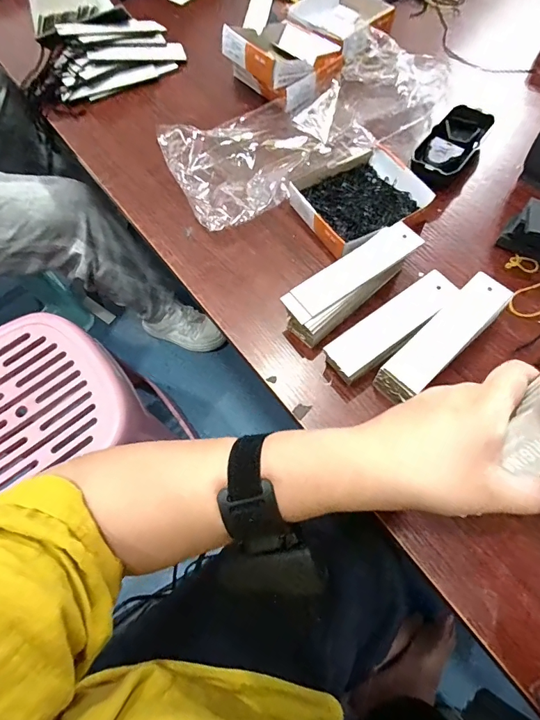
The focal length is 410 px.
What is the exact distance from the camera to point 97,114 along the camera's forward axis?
21.27 inches

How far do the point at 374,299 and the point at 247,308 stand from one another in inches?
4.81

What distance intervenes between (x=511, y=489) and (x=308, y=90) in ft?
1.641

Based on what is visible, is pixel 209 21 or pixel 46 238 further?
pixel 46 238

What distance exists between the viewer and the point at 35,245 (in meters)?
0.806

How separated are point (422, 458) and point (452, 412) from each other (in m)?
0.033

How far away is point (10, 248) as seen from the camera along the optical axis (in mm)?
787

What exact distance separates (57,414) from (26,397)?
0.216 feet

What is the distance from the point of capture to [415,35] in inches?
22.37

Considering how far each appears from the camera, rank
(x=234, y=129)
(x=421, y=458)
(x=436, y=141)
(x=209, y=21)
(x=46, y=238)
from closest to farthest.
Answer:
(x=421, y=458)
(x=436, y=141)
(x=234, y=129)
(x=209, y=21)
(x=46, y=238)

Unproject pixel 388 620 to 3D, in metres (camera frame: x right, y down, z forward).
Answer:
(0.119, 0.262, 0.412)

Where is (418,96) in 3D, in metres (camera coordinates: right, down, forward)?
(0.159, -0.282, 0.440)

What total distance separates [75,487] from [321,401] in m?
0.195

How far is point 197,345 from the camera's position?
119.6 centimetres

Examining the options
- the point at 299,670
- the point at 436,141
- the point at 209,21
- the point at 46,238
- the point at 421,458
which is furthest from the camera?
the point at 46,238

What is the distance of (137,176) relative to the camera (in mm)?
478

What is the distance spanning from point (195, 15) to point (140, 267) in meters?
0.493

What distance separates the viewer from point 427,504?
23.5 cm

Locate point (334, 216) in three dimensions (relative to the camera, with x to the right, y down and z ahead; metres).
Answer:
(0.066, -0.147, 0.423)

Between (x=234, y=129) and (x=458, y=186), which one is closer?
(x=458, y=186)

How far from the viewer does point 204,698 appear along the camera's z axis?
0.908 ft

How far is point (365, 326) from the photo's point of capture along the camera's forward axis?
1.127 ft

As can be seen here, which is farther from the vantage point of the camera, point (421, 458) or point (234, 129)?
point (234, 129)
